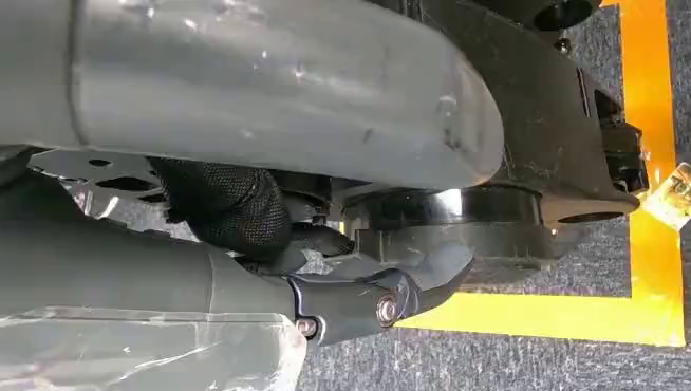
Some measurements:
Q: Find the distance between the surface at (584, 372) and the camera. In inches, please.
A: 25.2 inches.
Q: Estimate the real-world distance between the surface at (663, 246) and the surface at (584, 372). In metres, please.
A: 0.207 metres.
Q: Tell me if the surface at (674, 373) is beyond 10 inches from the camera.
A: Yes.
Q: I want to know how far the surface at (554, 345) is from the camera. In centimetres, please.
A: 66.4 centimetres.
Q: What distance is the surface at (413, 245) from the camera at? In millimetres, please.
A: 215 millimetres.
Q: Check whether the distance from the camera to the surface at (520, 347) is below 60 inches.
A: Yes.
